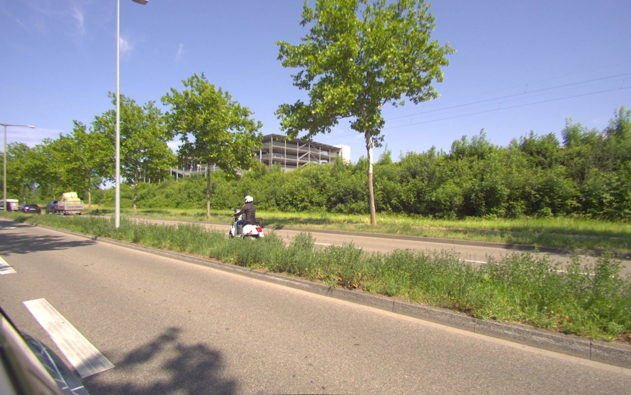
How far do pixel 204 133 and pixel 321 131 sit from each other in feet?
35.4

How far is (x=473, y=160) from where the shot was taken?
91.7 ft

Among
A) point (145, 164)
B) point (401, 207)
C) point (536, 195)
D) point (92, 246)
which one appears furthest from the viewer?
point (145, 164)

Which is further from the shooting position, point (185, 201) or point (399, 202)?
point (185, 201)

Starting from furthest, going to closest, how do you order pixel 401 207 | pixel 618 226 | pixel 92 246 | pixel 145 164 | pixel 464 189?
pixel 145 164 > pixel 401 207 > pixel 464 189 > pixel 618 226 > pixel 92 246

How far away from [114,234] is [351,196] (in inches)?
823

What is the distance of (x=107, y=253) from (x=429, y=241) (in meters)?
10.5

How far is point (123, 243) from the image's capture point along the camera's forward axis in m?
10.7

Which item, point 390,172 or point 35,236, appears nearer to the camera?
point 35,236

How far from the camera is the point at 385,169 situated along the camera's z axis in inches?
1155

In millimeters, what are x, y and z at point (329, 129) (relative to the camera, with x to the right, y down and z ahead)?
(1012, -3529, 17847)

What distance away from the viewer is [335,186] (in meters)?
33.3

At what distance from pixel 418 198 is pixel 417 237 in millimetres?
14212

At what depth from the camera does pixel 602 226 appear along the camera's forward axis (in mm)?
16271

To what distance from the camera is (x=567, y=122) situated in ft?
82.9

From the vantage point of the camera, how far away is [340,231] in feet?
49.0

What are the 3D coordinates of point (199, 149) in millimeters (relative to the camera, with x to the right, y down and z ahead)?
(-9689, -3983, 28667)

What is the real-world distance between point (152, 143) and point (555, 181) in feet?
109

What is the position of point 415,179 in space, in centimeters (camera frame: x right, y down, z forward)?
(853, -134, 2676)

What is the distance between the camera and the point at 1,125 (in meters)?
36.6

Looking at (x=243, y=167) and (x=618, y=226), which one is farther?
(x=243, y=167)

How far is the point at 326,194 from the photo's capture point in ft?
107

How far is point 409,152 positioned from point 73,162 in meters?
42.5
